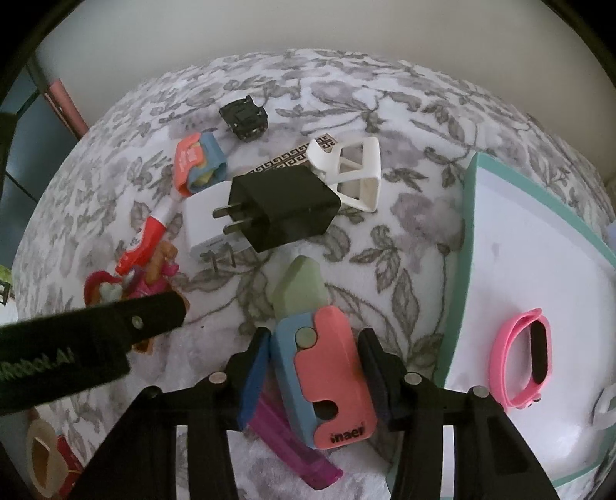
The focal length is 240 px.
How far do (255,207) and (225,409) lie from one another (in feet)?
0.29

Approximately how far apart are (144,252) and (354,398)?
16.8 cm

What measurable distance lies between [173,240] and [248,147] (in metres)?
0.11

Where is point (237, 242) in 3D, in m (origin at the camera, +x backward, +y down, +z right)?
(-0.140, -0.018, -0.046)

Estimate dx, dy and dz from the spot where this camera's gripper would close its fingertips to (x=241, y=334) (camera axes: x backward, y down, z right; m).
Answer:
(-0.003, 0.001, -0.043)

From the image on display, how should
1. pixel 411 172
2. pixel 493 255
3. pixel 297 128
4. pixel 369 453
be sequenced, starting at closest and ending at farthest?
pixel 369 453
pixel 493 255
pixel 411 172
pixel 297 128

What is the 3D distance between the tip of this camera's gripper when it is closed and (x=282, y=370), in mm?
30

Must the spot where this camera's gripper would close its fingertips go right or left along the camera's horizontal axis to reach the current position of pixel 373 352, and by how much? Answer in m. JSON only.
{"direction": "right", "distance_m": 0.024}

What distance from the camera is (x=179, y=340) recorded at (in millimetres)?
133

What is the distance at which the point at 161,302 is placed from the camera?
0.09m

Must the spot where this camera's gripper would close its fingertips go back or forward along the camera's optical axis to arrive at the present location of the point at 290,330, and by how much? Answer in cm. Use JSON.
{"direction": "back", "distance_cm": 2.0}

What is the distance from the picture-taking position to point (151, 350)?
0.11 m

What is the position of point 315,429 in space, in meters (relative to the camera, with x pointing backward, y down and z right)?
(-0.092, 0.073, 0.001)

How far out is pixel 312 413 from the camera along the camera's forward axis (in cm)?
9.5

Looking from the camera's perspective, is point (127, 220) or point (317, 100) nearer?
point (127, 220)

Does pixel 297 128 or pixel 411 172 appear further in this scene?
pixel 297 128

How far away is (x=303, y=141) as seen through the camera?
0.610ft

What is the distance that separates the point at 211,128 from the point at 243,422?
10.70 inches

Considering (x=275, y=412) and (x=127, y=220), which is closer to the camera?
(x=275, y=412)

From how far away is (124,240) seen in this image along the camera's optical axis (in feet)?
0.55

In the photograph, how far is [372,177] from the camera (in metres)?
0.12

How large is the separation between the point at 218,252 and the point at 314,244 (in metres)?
0.06

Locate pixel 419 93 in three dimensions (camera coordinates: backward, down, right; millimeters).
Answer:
(-211, -221, 132)

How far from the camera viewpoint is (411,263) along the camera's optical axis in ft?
0.46

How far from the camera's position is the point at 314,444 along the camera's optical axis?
9.0 centimetres

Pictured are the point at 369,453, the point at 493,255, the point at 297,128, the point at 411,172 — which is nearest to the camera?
the point at 369,453

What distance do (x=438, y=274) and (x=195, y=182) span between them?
190mm
